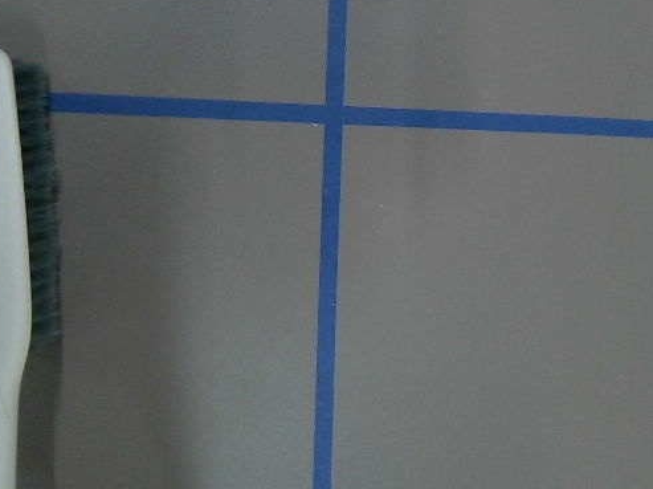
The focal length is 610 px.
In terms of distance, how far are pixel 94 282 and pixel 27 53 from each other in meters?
0.122

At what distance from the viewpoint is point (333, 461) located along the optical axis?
34.2 cm

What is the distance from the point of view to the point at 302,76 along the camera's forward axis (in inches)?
12.82

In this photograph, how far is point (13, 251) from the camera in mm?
277

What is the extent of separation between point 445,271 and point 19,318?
0.702 feet

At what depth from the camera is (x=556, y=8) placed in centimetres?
33.5

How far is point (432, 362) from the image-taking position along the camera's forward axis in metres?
0.343

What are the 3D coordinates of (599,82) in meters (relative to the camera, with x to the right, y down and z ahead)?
(0.154, -0.091, 0.340)

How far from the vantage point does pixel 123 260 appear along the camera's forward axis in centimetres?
32.5

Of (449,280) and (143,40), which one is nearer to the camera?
(143,40)

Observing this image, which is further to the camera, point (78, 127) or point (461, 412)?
point (461, 412)

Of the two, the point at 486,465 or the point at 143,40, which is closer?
the point at 143,40

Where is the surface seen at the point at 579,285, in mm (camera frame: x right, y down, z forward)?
(145, 23, 348)

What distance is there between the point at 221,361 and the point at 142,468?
0.234 feet

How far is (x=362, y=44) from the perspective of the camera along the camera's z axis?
1.073 ft

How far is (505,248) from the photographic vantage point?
1.123 ft

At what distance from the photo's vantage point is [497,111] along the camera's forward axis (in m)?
0.336

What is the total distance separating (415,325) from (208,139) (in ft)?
0.496

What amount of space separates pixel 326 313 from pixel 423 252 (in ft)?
0.207

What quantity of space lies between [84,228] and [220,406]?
4.67 inches

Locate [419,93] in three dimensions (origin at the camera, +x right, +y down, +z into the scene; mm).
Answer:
(51, -82, 332)
